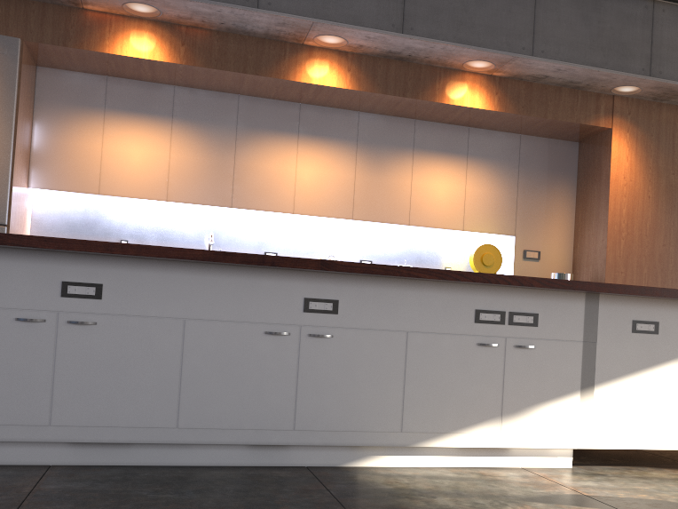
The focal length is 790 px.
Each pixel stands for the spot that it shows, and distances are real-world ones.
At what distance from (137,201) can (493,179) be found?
2.95m

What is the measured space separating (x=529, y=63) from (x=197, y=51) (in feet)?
7.96

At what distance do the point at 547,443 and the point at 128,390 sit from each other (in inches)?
80.2

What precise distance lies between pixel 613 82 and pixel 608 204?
0.98 meters

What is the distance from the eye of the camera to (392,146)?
6600 millimetres

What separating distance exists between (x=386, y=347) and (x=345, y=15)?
274 centimetres

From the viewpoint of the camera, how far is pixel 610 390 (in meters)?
3.96

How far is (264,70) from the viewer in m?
5.86

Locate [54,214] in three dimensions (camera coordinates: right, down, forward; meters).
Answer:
(-2.16, -0.30, 6.23)

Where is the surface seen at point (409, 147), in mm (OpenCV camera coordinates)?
(593, -891, 6633)

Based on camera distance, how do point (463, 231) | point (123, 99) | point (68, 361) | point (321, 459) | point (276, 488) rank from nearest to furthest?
point (276, 488), point (68, 361), point (321, 459), point (123, 99), point (463, 231)

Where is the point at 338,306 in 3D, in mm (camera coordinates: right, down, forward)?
(-1, 242, 3689)

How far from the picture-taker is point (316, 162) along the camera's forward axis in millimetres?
6455

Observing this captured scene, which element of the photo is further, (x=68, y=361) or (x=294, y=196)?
(x=294, y=196)

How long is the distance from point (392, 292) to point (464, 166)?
323 centimetres

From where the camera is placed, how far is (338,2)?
5.50 m

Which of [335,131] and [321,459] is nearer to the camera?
[321,459]

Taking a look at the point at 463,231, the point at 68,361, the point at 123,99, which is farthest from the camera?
the point at 463,231

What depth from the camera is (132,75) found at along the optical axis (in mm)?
6089

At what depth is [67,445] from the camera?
3452 mm

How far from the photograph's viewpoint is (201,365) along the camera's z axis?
3539 mm

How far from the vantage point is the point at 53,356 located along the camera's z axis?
3415 mm
